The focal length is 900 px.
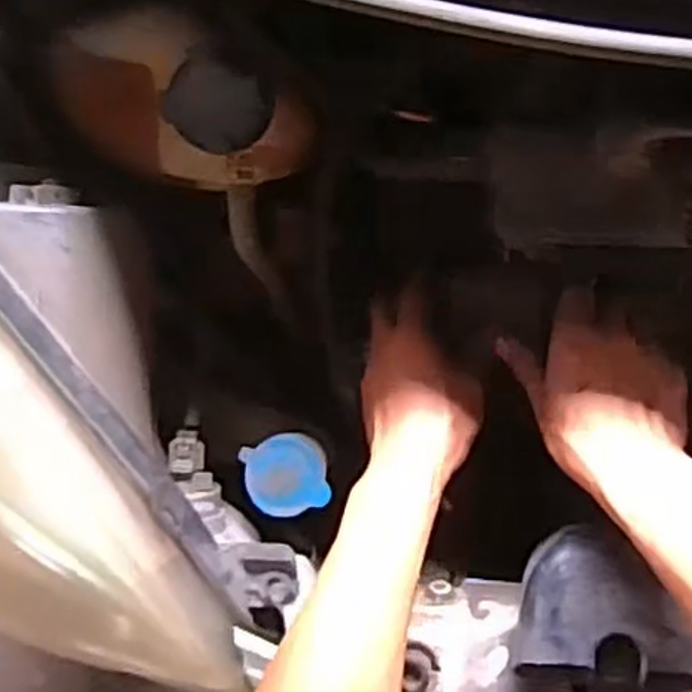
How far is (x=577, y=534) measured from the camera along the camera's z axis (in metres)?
0.537

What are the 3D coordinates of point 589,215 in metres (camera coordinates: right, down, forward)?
(0.136, -0.073, 0.484)

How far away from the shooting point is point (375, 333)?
1.862ft

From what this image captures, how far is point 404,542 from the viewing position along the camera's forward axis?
0.483 m

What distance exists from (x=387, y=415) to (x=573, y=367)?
0.363 feet

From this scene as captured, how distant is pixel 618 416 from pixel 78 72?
0.383m

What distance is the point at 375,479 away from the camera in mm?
512

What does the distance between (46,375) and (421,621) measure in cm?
26.2

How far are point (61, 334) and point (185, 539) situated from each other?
0.134 m

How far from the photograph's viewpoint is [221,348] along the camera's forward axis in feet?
2.039

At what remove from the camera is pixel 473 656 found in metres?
0.563

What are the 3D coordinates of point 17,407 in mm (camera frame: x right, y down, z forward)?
(-167, 28, 489)

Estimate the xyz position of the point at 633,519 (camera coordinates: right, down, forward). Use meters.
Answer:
(0.142, 0.083, 0.448)

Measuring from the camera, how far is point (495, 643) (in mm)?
565

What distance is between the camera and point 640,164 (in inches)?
17.06

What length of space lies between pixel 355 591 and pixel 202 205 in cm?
27.3

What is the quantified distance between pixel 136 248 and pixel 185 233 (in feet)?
0.109

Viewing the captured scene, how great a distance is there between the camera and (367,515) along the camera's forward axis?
493mm
